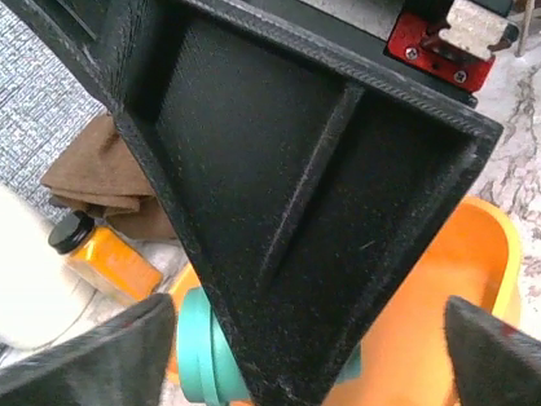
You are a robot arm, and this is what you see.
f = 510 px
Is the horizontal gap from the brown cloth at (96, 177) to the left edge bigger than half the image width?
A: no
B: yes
A
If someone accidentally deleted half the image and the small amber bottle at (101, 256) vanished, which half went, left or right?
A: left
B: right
A
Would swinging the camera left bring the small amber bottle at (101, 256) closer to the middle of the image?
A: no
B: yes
B
